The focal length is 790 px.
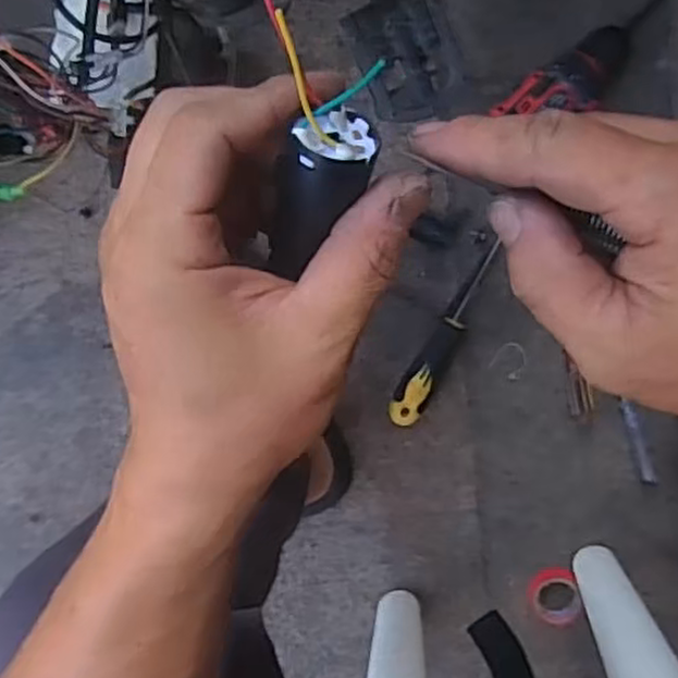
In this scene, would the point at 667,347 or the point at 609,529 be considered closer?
the point at 667,347

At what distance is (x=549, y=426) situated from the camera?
0.722m

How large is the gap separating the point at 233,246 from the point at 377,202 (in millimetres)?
62

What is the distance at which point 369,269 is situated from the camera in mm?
221

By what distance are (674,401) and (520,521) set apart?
0.561 meters

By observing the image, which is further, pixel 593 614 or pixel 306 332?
pixel 593 614

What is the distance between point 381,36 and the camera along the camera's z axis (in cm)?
54.7

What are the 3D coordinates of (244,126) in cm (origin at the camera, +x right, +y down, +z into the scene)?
(-2.5, -5.6, 21.0)

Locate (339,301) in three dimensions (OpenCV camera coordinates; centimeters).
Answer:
(0.0, -1.0, 22.0)

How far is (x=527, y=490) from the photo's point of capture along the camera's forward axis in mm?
733

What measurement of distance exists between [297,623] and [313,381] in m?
0.678

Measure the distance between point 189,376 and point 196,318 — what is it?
0.016 meters

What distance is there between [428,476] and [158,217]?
61.1 cm

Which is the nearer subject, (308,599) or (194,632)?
(194,632)

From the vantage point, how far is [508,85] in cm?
68.8

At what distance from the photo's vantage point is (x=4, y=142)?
0.396 metres

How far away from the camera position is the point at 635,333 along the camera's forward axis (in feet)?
0.699

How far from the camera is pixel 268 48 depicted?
0.713m

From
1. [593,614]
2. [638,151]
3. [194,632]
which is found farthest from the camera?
[593,614]

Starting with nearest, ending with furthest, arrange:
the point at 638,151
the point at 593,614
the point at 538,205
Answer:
1. the point at 638,151
2. the point at 538,205
3. the point at 593,614

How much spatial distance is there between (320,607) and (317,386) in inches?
25.56

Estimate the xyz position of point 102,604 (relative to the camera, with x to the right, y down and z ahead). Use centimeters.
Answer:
(-7.0, 7.9, 24.6)

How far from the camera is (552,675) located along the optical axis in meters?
0.799
